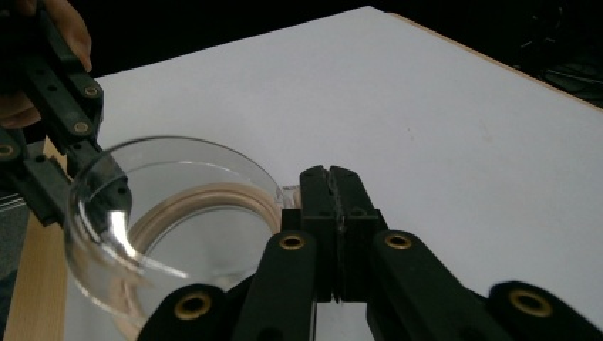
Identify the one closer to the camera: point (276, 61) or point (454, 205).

point (454, 205)

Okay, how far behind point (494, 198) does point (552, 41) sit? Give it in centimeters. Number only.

129.3

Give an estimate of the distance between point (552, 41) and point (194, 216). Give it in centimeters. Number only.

203.4

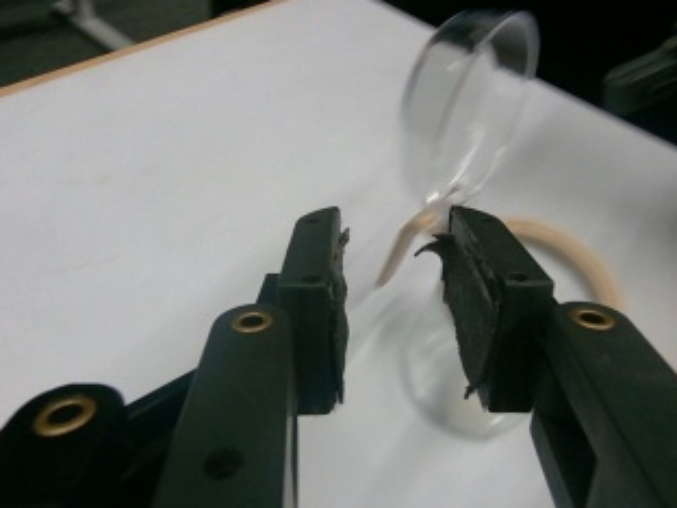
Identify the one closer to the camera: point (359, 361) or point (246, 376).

point (246, 376)

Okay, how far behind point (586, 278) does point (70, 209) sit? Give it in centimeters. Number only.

9.3

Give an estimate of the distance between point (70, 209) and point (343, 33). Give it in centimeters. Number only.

35.5

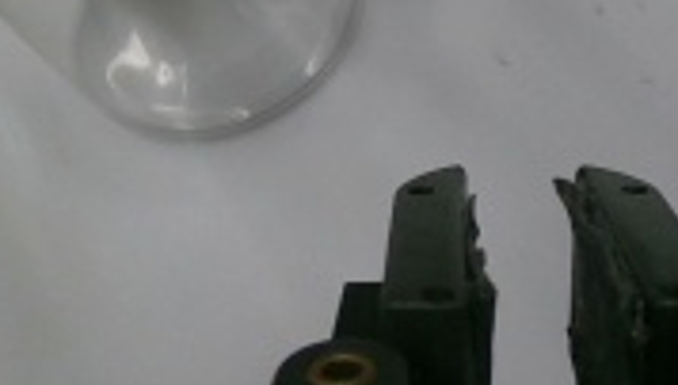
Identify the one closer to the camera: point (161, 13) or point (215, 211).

point (161, 13)

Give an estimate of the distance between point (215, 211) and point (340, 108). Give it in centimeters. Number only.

3.8

